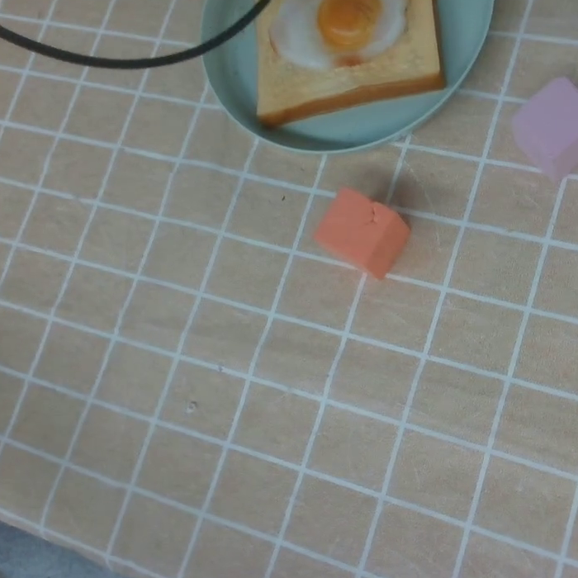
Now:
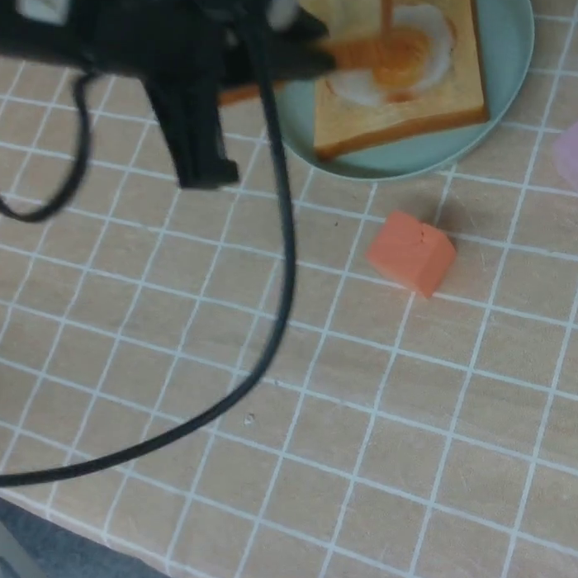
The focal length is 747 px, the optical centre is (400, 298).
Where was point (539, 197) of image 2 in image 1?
[498, 172]
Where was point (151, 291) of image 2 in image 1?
[85, 269]
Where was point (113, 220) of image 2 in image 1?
[43, 191]
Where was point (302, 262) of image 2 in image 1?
[247, 239]
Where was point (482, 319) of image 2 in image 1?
[437, 302]
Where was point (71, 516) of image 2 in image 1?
[5, 509]
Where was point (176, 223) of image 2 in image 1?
[110, 194]
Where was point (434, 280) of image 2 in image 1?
[387, 260]
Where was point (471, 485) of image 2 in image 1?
[424, 477]
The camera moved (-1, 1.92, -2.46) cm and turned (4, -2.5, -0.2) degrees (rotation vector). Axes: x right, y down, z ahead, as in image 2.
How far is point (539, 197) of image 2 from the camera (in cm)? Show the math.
Same point in image 1: (498, 172)
Lens distortion: small
With the camera's turn undone = (498, 172) rotated by (-4, 2.5, 0.2) degrees = (531, 225)
Disparity in y = 225 - 197 = 28 px
Pixels from centre = 225 - 298 = -73 px
Depth = (focal length * move down - pixels from centre * move ahead) / disparity = (747 * 1.92 - (-73) * (-2.46)) / 28 = (1434.24 - 179.58) / 28 = 1254.66 / 28 = 44.8 cm
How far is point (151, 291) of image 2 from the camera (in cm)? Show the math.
Same point in image 1: (85, 269)
Lens distortion: small
With the camera's turn undone = (85, 269) rotated by (-4, 2.5, 0.2) degrees = (123, 320)
Disparity in y = 320 - 291 = 29 px
Pixels from centre = 320 - 298 = 22 px
Depth = (focal length * move down - pixels from centre * move ahead) / disparity = (747 * 1.92 - 22 * (-2.46)) / 29 = (1434.24 - (-54.12)) / 29 = 1488.36 / 29 = 51.3 cm
